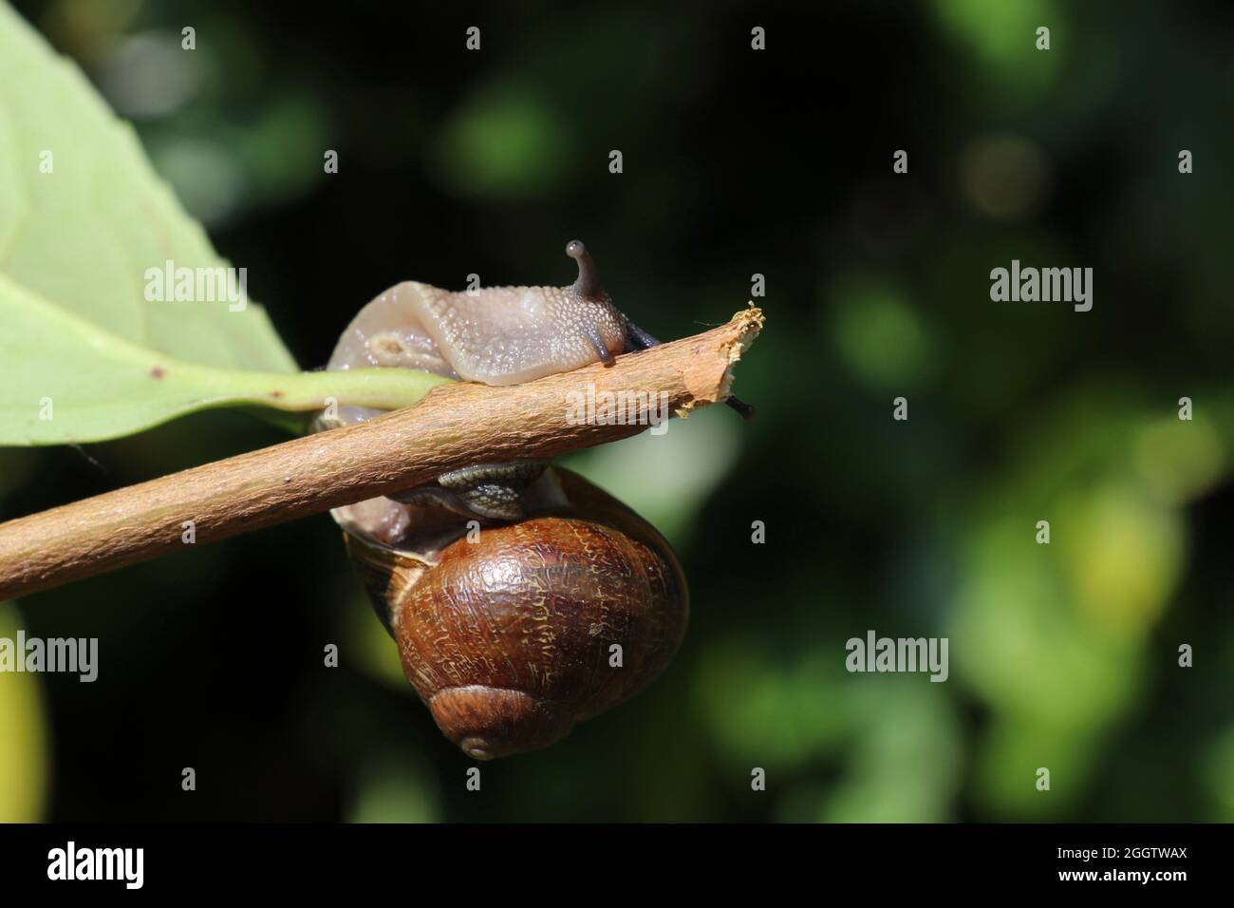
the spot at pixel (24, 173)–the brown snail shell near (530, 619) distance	64 millimetres
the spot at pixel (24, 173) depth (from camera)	165 millimetres
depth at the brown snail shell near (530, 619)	142 millimetres
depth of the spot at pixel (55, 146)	167 millimetres
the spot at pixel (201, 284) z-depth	164 millimetres
